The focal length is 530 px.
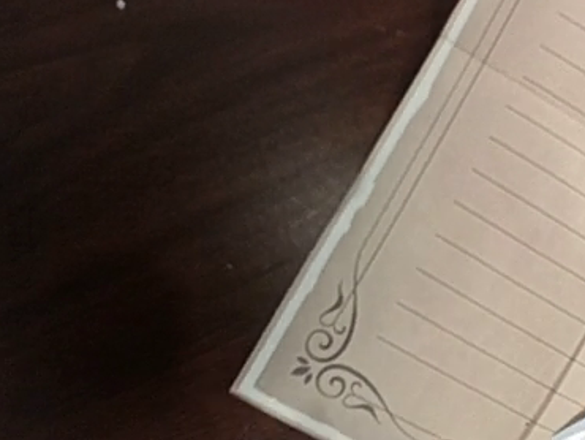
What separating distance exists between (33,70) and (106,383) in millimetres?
101

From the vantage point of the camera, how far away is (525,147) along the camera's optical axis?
0.167m

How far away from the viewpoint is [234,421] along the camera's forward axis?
153 millimetres

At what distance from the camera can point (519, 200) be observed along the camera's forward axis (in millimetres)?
166

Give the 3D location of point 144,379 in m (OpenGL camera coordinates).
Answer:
(-0.044, -0.047, -0.151)

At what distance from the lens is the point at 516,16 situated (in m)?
0.169

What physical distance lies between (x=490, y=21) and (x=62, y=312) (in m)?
0.172

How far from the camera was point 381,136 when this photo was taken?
0.165 metres

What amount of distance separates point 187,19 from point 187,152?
44 millimetres

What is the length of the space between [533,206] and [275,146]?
0.087 meters

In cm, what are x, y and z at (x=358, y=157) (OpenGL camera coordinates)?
(2.0, 1.9, -16.4)

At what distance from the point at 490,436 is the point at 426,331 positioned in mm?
43

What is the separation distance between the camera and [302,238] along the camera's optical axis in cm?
16.0

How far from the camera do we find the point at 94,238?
6.05 inches

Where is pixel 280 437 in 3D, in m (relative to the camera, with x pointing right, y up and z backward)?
(-0.004, -0.066, -0.153)

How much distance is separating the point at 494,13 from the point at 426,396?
0.437 feet

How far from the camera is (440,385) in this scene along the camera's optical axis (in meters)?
0.159

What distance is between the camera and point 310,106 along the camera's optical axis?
16.4cm
